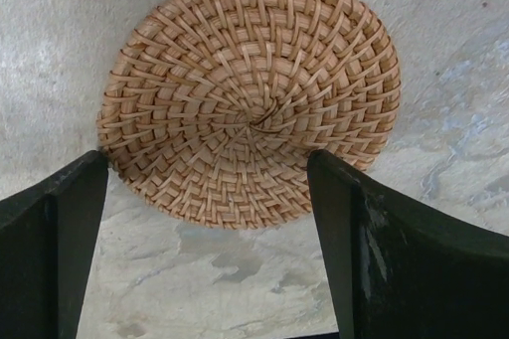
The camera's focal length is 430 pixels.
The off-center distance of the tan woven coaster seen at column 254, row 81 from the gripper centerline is 1.5 cm to the right.
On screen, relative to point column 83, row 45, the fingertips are lower.
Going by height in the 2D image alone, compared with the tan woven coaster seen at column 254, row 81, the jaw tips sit lower.
